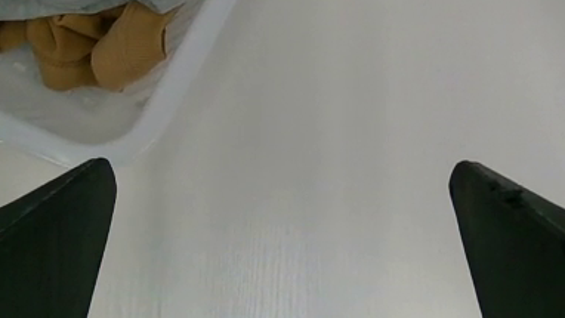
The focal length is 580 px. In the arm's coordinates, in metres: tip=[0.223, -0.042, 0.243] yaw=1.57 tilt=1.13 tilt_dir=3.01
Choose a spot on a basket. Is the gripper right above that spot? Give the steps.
Basket: pixel (190, 45)
Spot straight below the gripper: (190, 218)
Gap right in the picture ≈ -0.016 m
Gap up in the picture ≈ 0.080 m
Picture right, in the arm's axes = (cos(yaw), sin(yaw)) = (cos(1.57), sin(1.57)) = (0.001, 1.000)
Picture up, in the arm's axes = (-sin(yaw), cos(yaw)) = (-1.000, 0.001)
Move = gap right × picture right + gap up × picture up = -0.016 × (0.001, 1.000) + 0.080 × (-1.000, 0.001) = (-0.080, -0.016) m
New position = tip + move = (0.223, -0.042) + (-0.080, -0.016) = (0.143, -0.058) m
Length of the move = √((-0.080)² + (-0.016)²) = 0.082 m
Lined up (within 0.02 m)? 0.082 ≥ 0.02, so no
